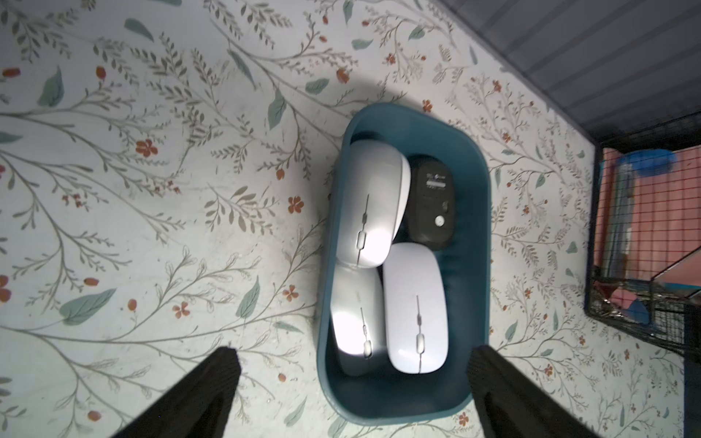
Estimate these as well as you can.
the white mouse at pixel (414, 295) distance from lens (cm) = 22.8
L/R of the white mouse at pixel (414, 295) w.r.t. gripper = right
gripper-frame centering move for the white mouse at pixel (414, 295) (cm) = right by 6.0 / down by 7.5
